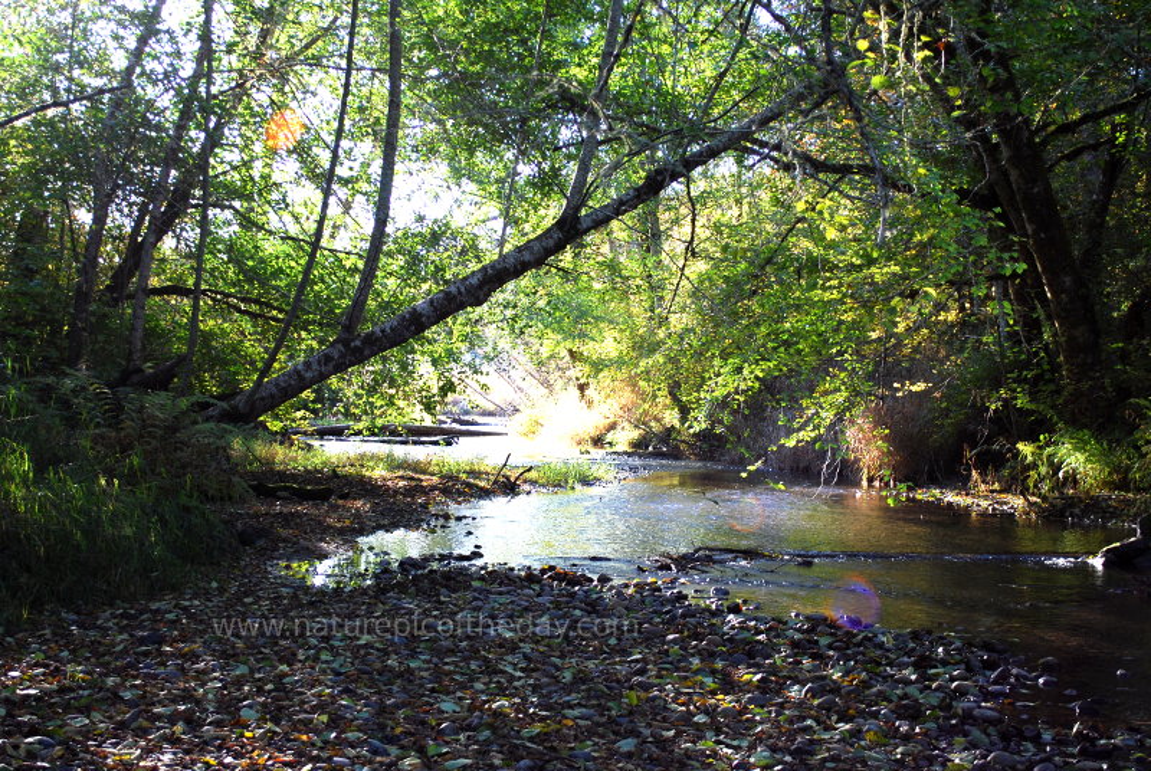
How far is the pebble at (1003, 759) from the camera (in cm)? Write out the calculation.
Endpoints: (987, 757), (1021, 763)
Physical size ~ 17.9 cm
Size in the image = sqrt((1021 - 987)**2 + (763 - 757)**2) = 35 px
Focal length ~ 790 px
Distance from the camera = focal length * physical size / size in the image = 790 * 17.9 / 35 = 404.0 cm
